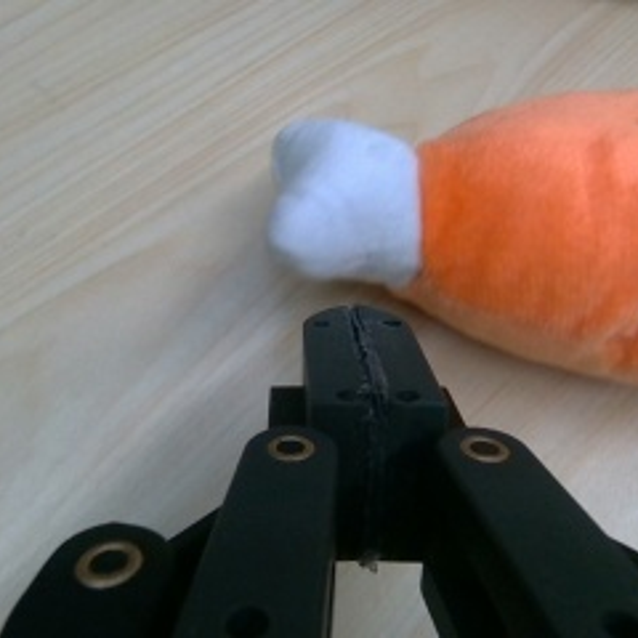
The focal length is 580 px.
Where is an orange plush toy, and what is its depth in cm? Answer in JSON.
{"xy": [623, 229], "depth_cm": 11.2}
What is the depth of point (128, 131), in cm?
18.2
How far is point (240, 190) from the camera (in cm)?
17.3
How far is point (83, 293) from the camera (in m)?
0.156
